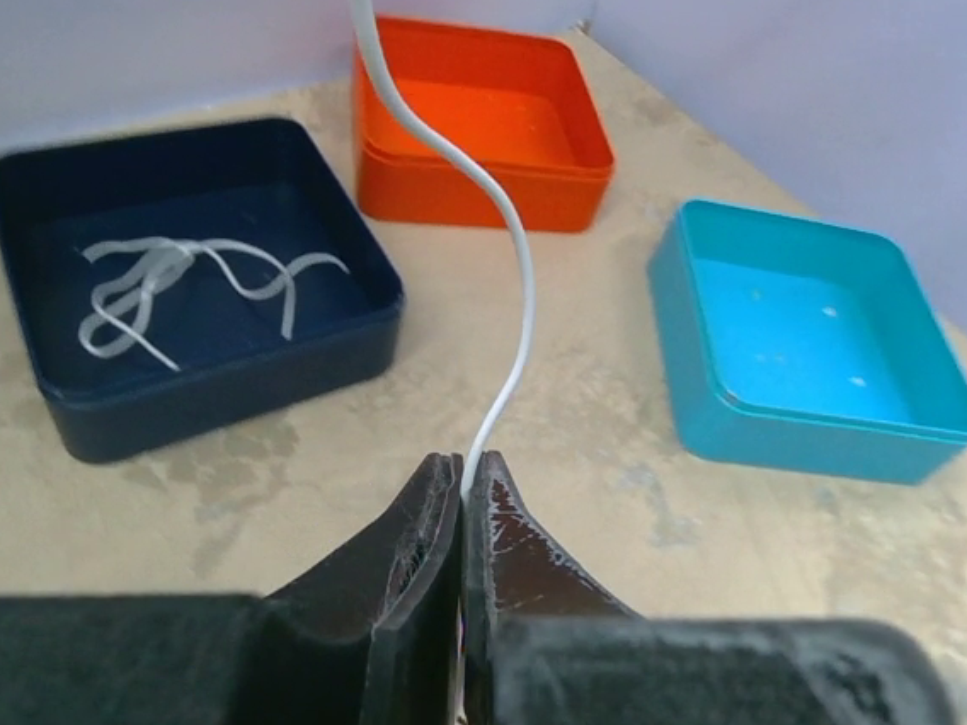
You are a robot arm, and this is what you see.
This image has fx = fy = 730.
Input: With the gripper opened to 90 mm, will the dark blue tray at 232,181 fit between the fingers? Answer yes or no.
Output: No.
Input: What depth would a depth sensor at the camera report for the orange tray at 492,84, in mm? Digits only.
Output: 653
